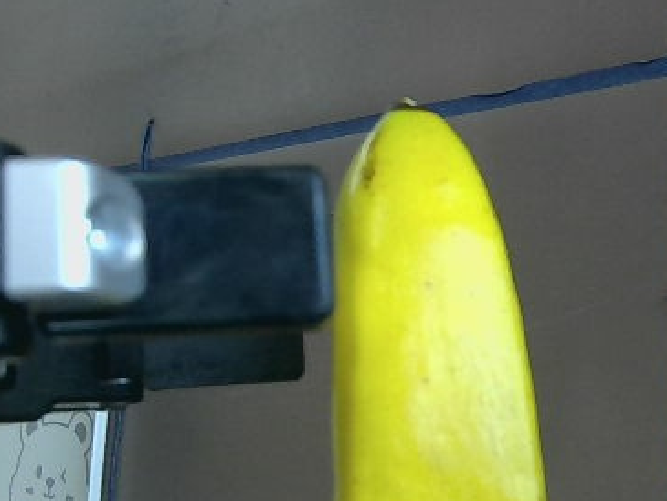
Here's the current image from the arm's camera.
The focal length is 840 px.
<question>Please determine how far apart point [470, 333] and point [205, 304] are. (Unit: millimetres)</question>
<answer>39 millimetres.</answer>
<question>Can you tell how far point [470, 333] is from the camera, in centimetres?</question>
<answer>11 centimetres.</answer>
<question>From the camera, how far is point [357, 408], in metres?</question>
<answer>0.11 metres.</answer>
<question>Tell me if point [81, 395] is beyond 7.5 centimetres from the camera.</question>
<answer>Yep.</answer>
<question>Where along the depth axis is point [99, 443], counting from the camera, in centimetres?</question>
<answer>62 centimetres.</answer>
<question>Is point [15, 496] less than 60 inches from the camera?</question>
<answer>Yep.</answer>
